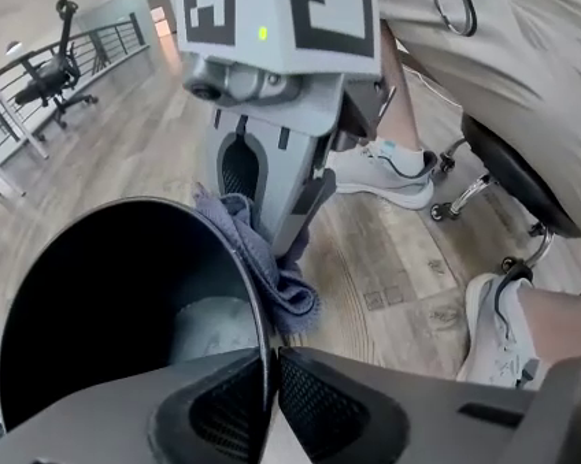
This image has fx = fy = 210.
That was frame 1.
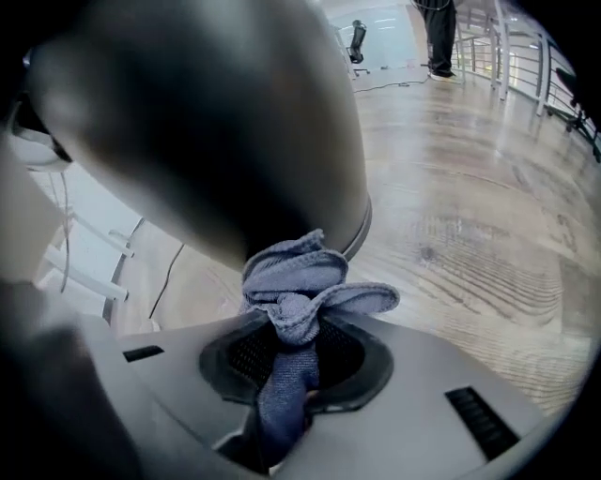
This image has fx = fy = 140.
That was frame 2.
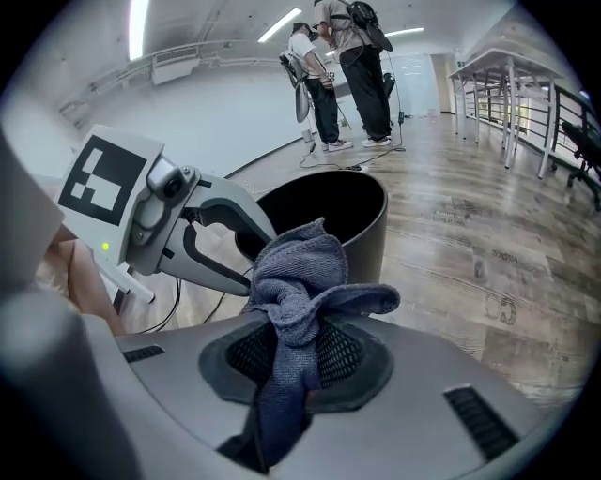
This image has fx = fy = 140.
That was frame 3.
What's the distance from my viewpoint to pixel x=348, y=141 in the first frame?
15.0 centimeters.
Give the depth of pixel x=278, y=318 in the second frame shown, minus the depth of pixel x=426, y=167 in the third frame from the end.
-30.1 centimeters.
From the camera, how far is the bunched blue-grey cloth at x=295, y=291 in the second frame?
9.7 centimeters.
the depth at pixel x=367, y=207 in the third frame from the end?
44.4 centimeters.
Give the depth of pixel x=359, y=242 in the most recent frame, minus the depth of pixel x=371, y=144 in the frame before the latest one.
-10.9 centimeters.
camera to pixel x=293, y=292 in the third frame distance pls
9.9 centimeters.
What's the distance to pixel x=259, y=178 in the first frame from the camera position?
12.2 centimeters.
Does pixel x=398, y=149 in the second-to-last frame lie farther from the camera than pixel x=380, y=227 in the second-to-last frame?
Yep.
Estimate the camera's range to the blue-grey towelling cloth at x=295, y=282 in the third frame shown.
10.6 centimeters.
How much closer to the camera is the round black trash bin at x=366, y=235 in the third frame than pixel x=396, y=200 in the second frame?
3.2 centimeters.
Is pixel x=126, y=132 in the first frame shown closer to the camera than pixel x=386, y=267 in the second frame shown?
Nope.
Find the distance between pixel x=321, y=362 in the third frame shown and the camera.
8.6 centimeters.
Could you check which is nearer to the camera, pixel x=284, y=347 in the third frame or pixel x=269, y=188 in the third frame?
Pixel x=284, y=347 in the third frame.
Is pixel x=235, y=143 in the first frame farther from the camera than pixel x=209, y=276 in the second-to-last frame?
Nope.
